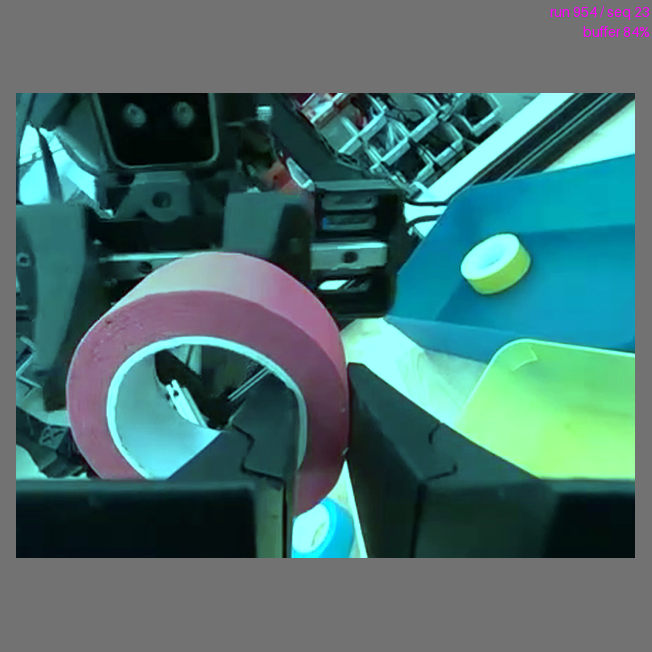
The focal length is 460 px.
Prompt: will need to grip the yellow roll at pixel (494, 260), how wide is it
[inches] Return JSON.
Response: {"value_in": 2.3}

